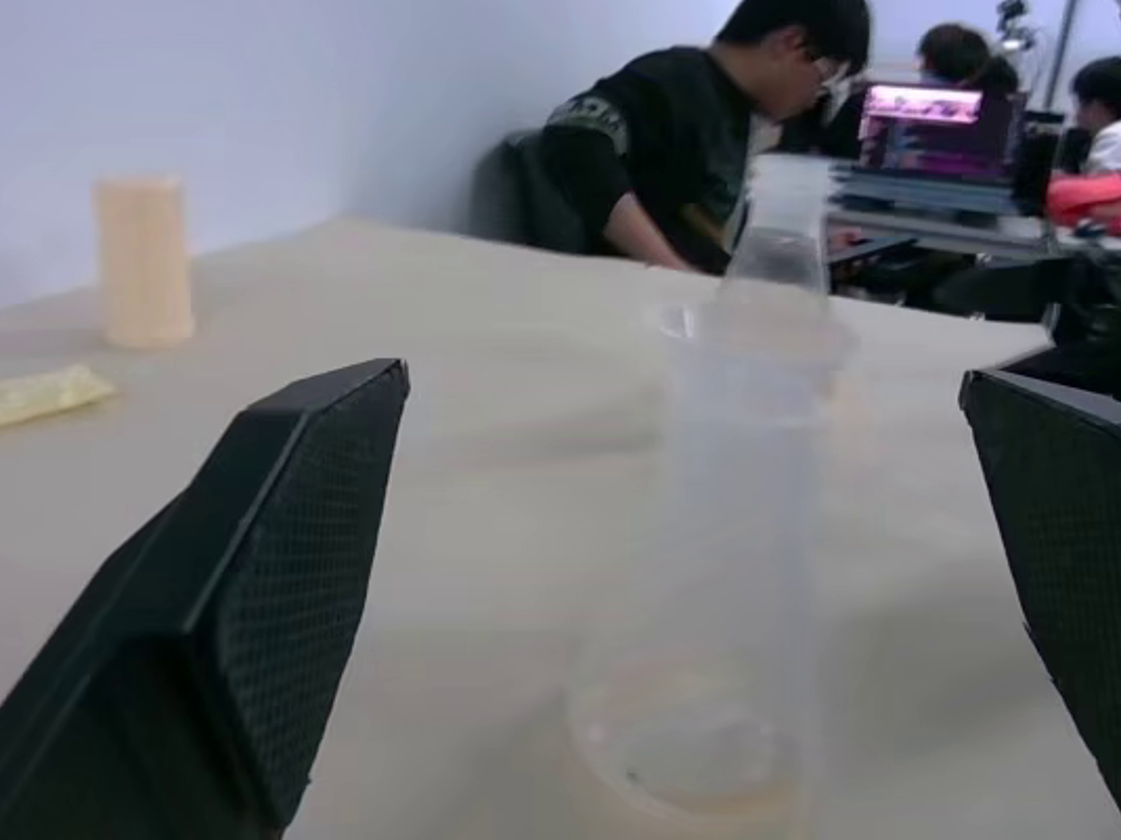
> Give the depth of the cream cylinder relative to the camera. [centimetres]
48.7
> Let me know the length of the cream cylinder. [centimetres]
10.3
